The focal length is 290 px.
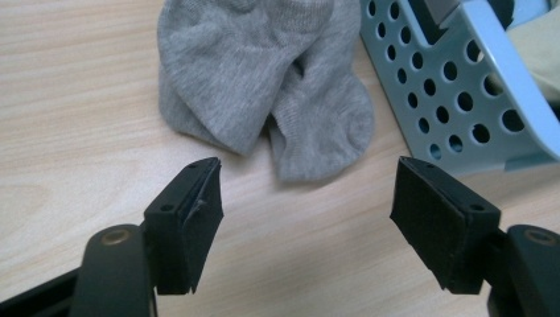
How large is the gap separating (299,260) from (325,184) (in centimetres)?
4.4

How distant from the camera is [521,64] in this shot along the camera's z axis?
93 millimetres

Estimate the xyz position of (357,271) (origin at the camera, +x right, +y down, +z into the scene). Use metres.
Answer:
(0.041, 0.060, 0.153)

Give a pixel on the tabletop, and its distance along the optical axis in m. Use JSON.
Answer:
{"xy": [81, 132], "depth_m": 0.147}

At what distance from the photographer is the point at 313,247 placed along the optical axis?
0.15 m

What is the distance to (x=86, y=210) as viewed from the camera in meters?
0.14

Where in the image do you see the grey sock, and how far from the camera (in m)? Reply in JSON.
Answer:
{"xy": [264, 93], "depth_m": 0.128}

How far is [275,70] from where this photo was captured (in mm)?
126

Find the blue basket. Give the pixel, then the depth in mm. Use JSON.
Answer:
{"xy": [464, 93], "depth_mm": 124}

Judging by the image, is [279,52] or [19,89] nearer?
[279,52]

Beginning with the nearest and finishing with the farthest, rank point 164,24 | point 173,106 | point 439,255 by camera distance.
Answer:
point 439,255 < point 164,24 < point 173,106

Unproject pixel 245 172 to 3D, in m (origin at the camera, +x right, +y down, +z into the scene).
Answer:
(-0.019, 0.007, 0.156)

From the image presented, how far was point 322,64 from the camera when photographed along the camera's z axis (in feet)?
0.46

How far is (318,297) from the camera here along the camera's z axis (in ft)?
0.48

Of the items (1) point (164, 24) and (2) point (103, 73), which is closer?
(1) point (164, 24)

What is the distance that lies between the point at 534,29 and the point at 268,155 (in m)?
0.21

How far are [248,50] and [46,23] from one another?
0.401ft

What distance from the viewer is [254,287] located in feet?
0.47

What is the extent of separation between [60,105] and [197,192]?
0.12 m

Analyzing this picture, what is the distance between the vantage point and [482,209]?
6.8cm
